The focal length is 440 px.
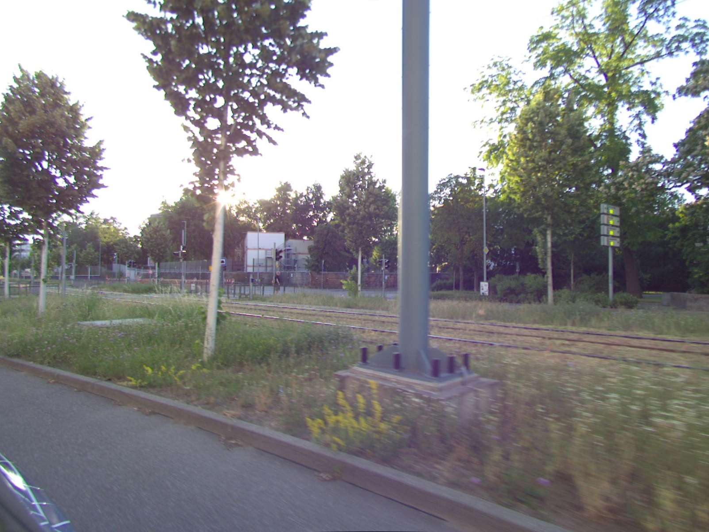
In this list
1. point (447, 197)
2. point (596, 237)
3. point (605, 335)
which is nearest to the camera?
point (605, 335)

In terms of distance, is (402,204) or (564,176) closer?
(402,204)

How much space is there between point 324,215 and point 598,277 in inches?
2293

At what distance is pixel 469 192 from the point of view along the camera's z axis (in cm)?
3296

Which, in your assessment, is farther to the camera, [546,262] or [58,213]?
[546,262]

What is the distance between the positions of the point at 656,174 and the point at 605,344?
19.3 metres

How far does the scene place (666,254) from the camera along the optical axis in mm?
49372

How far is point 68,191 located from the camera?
42.6 feet

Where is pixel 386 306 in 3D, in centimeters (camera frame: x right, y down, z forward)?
(133, 158, 1791)

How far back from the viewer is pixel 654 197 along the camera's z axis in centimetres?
2351

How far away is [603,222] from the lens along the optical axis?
22864 mm

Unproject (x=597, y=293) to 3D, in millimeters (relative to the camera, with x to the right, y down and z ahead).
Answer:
(14461, 1563, 25557)

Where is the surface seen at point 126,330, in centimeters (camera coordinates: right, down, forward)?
(-429, 118, 861)

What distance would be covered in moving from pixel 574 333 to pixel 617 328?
146 centimetres

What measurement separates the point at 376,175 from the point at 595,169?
10.3 metres

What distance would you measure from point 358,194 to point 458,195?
14844 mm

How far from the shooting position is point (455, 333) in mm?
9894

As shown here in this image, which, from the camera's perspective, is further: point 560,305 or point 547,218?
point 547,218

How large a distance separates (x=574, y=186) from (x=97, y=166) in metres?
15.2

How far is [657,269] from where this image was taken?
4919 cm

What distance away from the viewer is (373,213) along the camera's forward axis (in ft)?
69.4

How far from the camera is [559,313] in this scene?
12.0 meters

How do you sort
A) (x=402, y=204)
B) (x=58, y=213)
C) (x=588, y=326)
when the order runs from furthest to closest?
(x=58, y=213) → (x=588, y=326) → (x=402, y=204)
